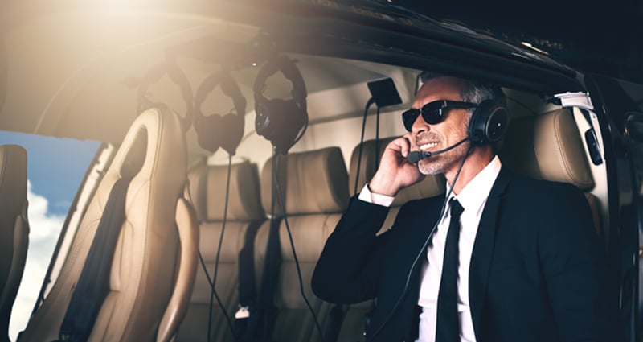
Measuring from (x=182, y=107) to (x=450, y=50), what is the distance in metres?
2.01

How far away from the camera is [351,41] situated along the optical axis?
3.76ft

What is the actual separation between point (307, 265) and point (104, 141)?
1.21 metres

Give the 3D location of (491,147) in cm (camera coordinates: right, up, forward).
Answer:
(55, 7, 182)

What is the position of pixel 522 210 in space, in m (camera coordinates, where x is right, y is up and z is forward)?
(0.56, -0.11, 1.57)

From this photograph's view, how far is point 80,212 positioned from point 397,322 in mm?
2008

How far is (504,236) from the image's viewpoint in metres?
1.55

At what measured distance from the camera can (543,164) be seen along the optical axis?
6.01 feet

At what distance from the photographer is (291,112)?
159 cm

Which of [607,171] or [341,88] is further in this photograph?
[341,88]

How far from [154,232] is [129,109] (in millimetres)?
1463

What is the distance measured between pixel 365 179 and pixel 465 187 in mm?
886

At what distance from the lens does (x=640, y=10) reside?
109 inches

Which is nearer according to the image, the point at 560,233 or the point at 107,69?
the point at 560,233

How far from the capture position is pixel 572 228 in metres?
1.49

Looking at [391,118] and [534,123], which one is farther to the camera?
[391,118]

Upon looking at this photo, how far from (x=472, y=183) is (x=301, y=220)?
1350mm

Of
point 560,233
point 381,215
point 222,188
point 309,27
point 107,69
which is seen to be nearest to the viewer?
point 309,27

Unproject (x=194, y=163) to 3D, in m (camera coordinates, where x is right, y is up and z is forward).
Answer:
(-0.80, 0.05, 3.56)

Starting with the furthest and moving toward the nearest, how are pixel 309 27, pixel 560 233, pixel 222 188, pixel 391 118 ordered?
pixel 222 188 → pixel 391 118 → pixel 560 233 → pixel 309 27

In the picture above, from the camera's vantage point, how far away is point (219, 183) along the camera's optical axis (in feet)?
10.7

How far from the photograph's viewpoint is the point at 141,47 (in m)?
2.10

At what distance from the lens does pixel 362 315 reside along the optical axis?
2555 mm
